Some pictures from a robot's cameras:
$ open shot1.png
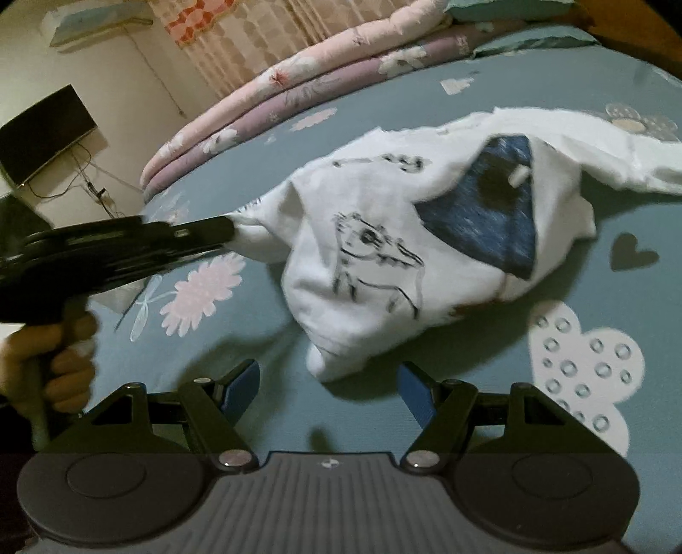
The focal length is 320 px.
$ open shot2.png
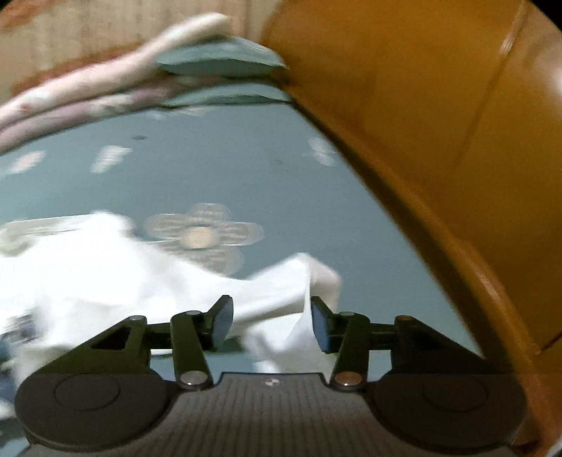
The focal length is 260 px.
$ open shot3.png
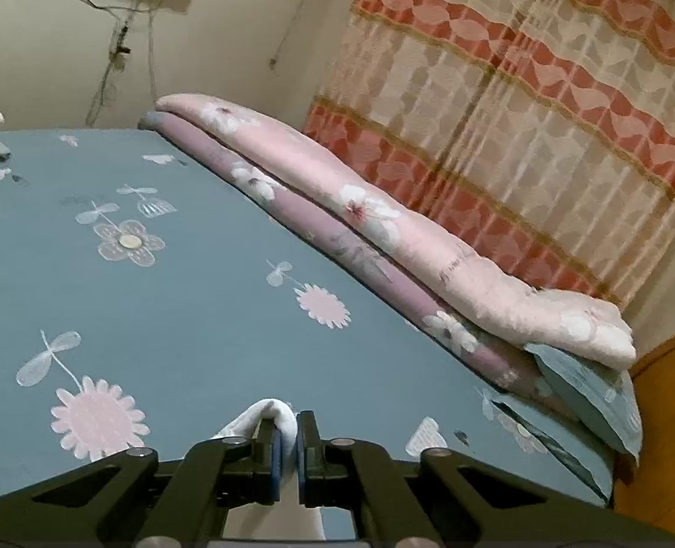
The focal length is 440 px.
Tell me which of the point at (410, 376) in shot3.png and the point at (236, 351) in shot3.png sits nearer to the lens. The point at (236, 351) in shot3.png is closer.
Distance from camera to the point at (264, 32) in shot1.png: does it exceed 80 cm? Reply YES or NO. YES
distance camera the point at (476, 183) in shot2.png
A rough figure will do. Estimated at 26 cm.
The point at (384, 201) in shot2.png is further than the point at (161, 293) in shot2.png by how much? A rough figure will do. by 16 cm
